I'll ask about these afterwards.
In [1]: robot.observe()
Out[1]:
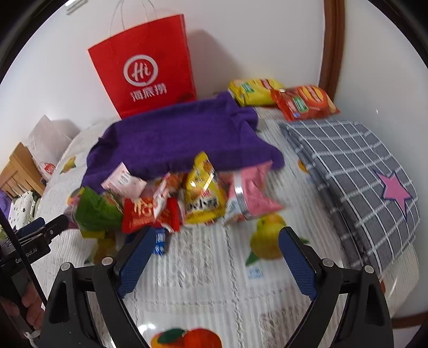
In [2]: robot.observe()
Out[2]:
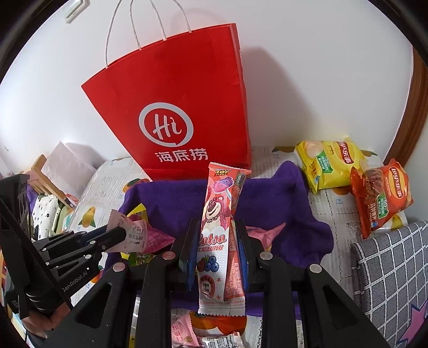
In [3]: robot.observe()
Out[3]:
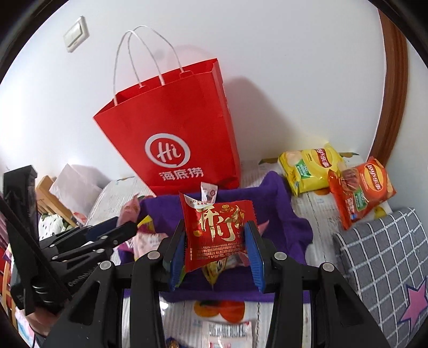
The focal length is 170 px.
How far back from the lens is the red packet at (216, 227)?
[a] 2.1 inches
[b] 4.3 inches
[b]
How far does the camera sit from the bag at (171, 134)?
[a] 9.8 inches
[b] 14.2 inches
[a]
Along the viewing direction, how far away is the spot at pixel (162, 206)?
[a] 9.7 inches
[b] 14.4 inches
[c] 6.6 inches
[b]
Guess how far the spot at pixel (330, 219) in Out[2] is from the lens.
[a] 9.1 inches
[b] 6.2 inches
[a]
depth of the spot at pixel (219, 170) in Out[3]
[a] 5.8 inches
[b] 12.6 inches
[b]
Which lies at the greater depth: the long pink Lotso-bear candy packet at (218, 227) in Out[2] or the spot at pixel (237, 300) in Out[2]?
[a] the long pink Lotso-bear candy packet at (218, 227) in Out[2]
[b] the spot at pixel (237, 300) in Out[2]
[a]
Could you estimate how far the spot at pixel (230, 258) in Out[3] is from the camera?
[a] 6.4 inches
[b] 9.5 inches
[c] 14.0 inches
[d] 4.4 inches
[b]
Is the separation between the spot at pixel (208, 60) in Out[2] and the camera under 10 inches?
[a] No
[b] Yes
[b]
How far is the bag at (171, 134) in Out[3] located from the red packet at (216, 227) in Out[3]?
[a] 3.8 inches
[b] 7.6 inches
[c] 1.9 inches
[b]
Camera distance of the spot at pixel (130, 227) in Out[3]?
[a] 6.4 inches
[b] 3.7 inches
[a]
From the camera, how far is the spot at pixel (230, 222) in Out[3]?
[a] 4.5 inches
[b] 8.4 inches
[a]
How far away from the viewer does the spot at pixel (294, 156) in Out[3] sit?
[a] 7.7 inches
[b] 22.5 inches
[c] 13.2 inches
[c]
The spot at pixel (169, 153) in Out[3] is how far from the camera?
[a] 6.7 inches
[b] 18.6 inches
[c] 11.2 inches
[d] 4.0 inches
[c]
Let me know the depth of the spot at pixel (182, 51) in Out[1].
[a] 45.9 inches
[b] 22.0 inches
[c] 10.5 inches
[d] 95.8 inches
[c]
